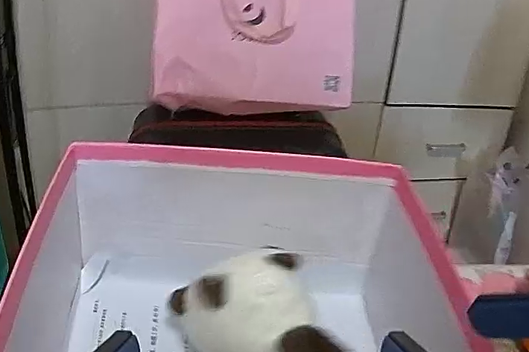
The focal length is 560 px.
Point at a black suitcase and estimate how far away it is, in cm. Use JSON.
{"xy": [308, 134], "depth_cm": 89.8}
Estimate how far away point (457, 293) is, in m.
0.252
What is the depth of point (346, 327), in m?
0.364
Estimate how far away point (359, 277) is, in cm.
38.1
